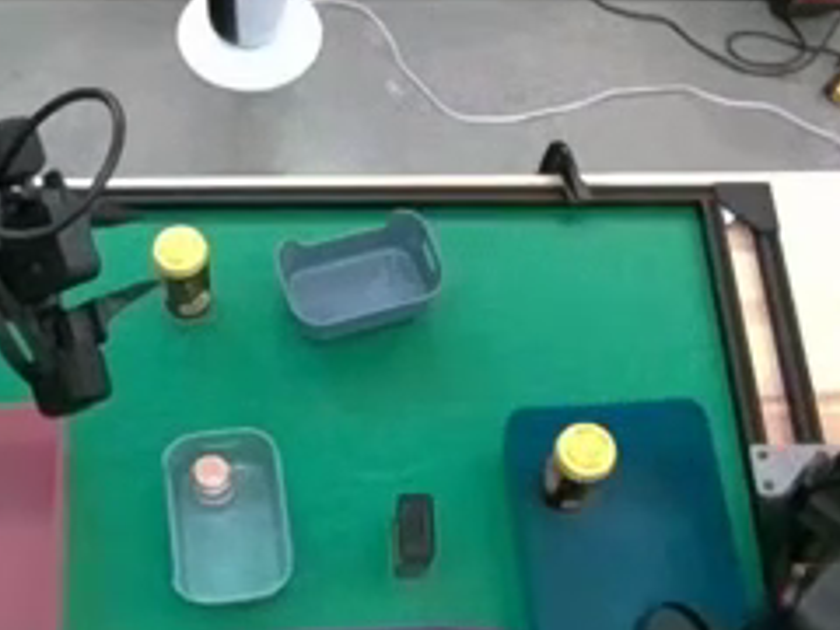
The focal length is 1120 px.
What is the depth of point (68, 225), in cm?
64.7
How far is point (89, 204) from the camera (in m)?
0.737
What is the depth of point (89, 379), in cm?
69.3
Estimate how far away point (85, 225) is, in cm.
66.0
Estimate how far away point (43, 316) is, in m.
0.711
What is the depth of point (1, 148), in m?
0.697
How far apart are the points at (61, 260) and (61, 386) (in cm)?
9.5
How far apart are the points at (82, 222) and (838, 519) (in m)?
0.643
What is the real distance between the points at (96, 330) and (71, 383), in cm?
4.1
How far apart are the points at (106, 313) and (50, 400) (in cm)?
6.7
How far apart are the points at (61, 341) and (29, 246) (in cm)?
8.4
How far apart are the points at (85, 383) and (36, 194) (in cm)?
12.1
